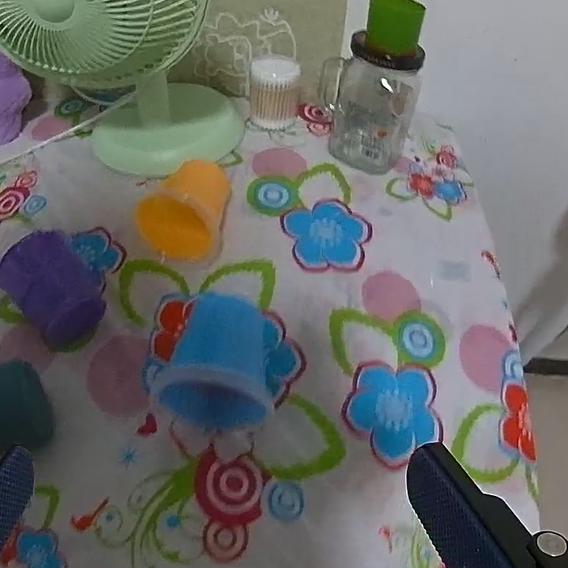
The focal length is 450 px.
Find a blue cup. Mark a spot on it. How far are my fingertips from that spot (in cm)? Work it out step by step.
Where the fingertips would meet: at (223, 441), depth: about 12.9 cm
Blue cup: at (216, 363), depth: about 26.1 cm
Ahead = object depth - fingertip depth = 26.1 - 12.9 = 13.2 cm
Right of the fingertips: about -0.3 cm
Down from the fingertips: about -1.0 cm
Total distance = sqrt(ahead^2 + right^2 + down^2) = sqrt(13.2^2 + (-0.3)^2 + (-1.0)^2) = 13.2 cm
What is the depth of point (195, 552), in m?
0.27
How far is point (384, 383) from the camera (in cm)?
32.7
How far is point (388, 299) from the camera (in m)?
0.37
